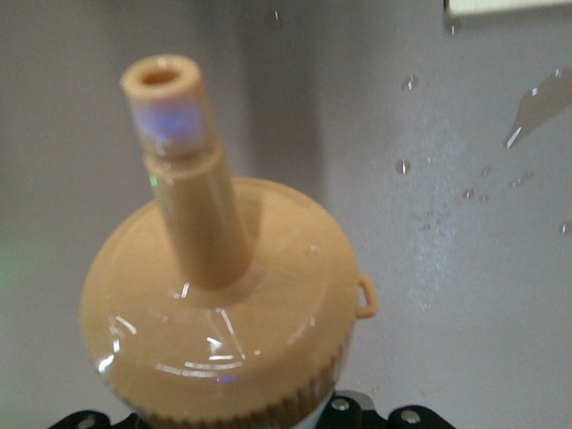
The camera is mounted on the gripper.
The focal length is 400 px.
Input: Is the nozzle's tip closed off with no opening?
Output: No, it has an open hole.
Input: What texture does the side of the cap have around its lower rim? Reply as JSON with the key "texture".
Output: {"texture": "vertical ridges"}
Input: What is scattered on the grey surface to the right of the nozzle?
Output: Drops of clear liquid.
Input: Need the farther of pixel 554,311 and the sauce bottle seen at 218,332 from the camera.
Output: Looks like pixel 554,311.
